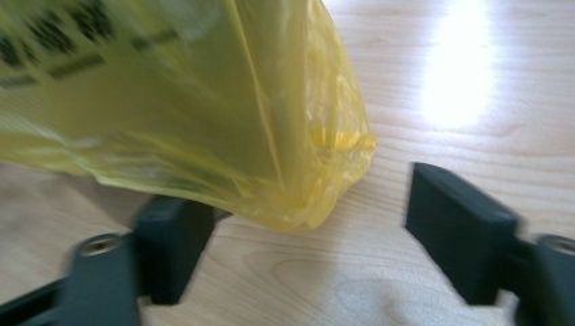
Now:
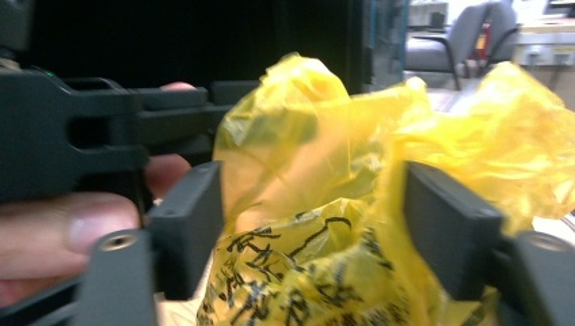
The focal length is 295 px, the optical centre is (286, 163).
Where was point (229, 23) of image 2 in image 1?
out of view
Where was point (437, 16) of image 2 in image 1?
out of view
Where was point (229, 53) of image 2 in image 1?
out of view
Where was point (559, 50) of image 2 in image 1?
out of view
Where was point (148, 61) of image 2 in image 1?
out of view
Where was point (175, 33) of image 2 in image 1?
out of view
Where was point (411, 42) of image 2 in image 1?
out of view
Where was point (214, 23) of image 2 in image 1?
out of view
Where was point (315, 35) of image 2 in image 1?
out of view
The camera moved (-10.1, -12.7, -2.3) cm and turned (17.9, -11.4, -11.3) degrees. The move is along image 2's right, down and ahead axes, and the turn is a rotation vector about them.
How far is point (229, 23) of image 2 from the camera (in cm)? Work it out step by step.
In image 1: out of view, so can't triangulate
Depth ≈ 129.1 cm
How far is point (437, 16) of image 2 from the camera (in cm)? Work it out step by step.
In image 1: out of view, so can't triangulate
Depth ≈ 366.2 cm
